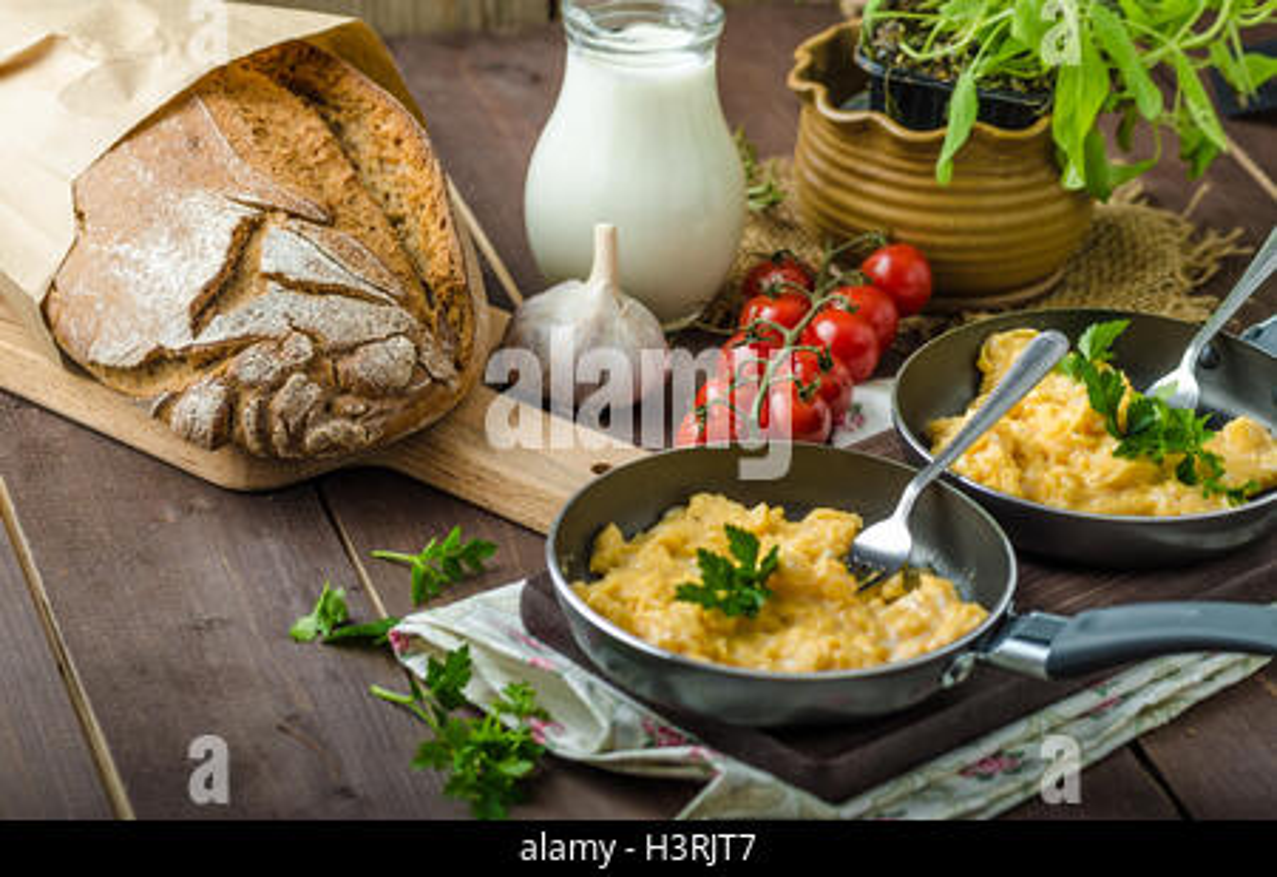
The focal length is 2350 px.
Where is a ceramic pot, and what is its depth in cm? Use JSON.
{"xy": [906, 197], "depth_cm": 115.5}
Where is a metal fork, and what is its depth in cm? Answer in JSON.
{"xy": [1000, 401], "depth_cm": 93.1}
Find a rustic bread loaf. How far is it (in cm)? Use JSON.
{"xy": [273, 265], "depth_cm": 97.8}
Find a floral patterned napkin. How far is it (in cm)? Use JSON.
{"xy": [767, 796], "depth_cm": 82.6}
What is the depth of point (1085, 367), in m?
0.960
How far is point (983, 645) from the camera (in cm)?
83.0
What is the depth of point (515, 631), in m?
0.904
